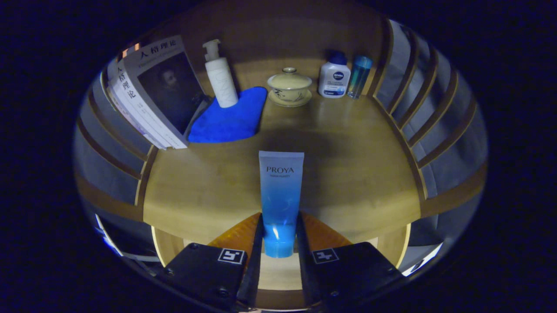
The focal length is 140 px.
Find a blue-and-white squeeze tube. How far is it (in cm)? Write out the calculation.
Position in the image: (280, 191)
Edges: (261, 204), (299, 205)
Apparent size = √((299 − 261)² + (205 − 204)²) = 38 px
Real size ≈ 3.3 cm
Depth = focal length × real size ÷ apparent size = 140 × 3.3 ÷ 38 = 12.2 cm
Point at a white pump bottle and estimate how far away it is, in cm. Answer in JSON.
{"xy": [221, 78], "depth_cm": 19.7}
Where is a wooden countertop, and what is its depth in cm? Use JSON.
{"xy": [348, 174], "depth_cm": 18.6}
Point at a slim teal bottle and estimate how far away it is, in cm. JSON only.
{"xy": [359, 76], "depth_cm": 21.7}
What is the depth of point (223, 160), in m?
0.205
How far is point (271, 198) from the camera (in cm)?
11.4
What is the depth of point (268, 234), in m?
0.112
